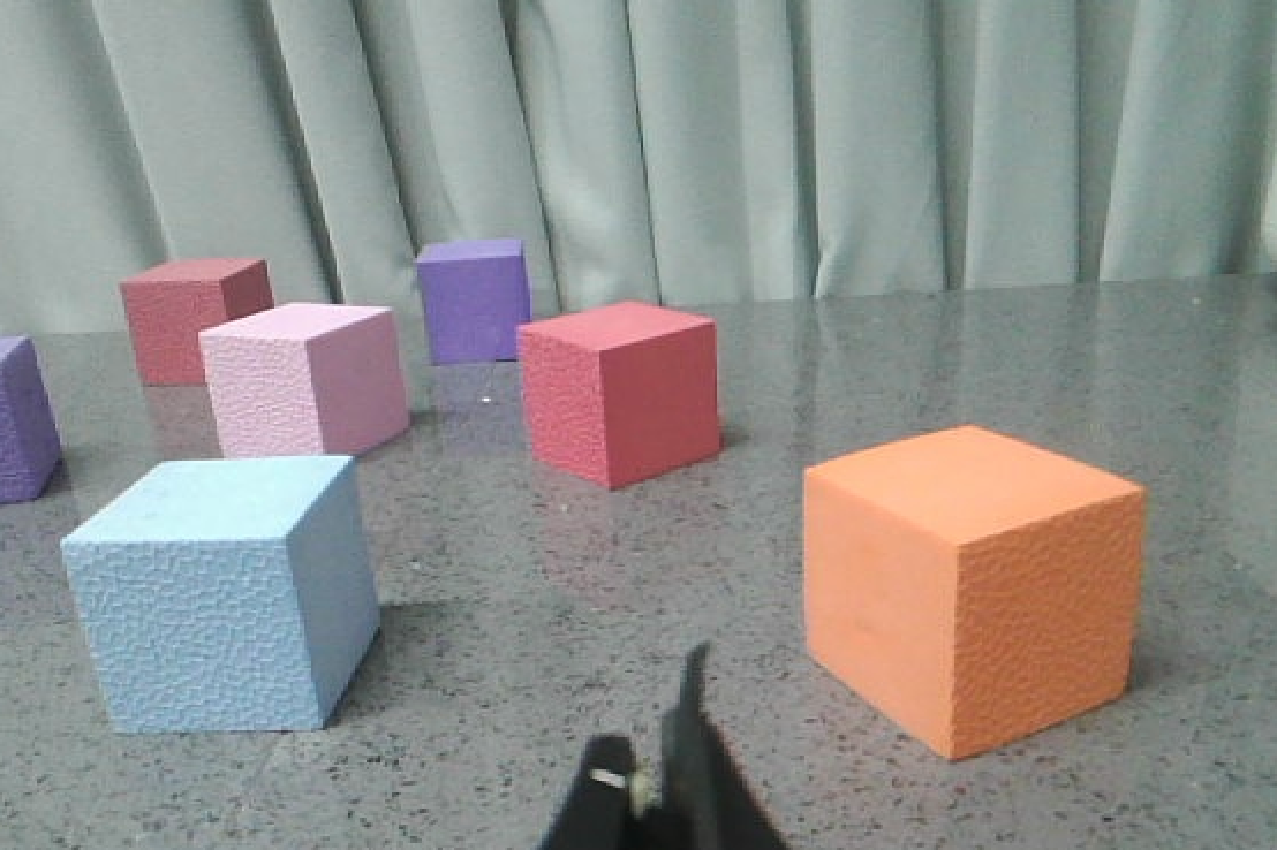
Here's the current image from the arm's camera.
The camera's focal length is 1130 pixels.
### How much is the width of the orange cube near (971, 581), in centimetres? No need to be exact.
Around 9 centimetres.

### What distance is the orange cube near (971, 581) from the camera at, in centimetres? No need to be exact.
Around 26 centimetres.

